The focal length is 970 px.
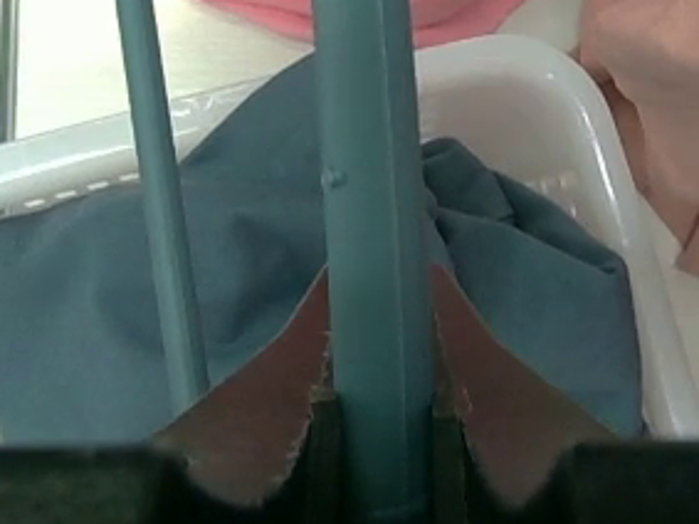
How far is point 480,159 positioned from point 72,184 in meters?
0.145

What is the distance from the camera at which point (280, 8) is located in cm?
38.5

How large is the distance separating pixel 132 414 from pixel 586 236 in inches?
5.97

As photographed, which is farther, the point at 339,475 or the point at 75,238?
the point at 75,238

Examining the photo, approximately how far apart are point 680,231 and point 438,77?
0.168 meters

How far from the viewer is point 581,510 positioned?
36 mm

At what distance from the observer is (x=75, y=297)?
289 millimetres

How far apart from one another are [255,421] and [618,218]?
0.809 feet

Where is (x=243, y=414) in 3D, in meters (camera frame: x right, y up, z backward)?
(-0.009, -0.013, -0.090)

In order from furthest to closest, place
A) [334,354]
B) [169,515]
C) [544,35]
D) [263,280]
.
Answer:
[544,35]
[263,280]
[334,354]
[169,515]

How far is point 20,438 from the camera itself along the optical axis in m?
0.309

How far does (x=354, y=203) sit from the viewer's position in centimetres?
9.2

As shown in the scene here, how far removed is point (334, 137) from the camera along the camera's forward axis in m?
0.092

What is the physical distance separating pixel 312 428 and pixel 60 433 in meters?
0.233

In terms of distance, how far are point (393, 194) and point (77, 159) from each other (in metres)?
0.230

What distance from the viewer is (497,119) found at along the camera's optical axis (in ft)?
1.097

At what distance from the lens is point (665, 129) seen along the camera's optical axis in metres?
0.306

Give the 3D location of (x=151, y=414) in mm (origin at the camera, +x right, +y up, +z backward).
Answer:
(-56, -43, -286)

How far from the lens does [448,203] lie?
1.068 ft

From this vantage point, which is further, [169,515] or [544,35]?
[544,35]

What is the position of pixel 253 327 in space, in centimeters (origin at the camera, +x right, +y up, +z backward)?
(-2.8, -1.9, -29.0)

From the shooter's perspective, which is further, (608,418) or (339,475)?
(608,418)

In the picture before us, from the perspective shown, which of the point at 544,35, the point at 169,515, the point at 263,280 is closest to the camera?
the point at 169,515
